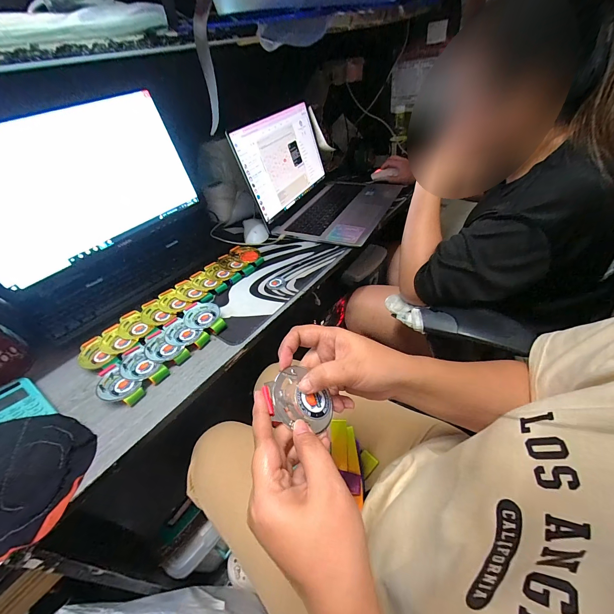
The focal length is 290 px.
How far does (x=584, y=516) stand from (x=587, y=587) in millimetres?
42

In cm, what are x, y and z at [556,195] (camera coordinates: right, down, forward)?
(35.2, -15.7, 41.4)

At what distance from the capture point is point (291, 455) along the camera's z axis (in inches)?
9.75

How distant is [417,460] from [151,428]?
358 mm

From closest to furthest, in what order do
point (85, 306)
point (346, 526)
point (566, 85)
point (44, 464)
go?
point (346, 526) → point (44, 464) → point (566, 85) → point (85, 306)

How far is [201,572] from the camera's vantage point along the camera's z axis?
2.193ft

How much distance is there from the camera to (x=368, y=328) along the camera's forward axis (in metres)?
0.748

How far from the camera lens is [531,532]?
18.9 centimetres

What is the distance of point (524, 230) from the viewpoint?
423mm

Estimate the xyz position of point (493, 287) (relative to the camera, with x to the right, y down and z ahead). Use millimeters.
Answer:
(302, -31, 475)

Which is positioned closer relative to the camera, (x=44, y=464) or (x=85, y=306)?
(x=44, y=464)

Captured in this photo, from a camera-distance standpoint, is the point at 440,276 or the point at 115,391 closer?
the point at 115,391

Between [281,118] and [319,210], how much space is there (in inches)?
9.92

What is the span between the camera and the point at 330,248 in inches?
26.62

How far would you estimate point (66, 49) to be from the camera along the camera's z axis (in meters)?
0.341

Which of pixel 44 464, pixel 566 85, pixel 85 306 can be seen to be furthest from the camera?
pixel 85 306

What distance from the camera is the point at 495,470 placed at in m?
0.230

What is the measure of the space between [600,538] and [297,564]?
0.170 metres

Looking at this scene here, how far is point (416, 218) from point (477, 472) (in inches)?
16.91

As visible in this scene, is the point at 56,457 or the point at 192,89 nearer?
the point at 56,457

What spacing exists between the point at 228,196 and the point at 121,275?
35.4cm

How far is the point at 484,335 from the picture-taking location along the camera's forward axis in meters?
0.472

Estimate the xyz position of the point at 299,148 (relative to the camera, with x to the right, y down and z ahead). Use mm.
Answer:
(-21, -461, 852)
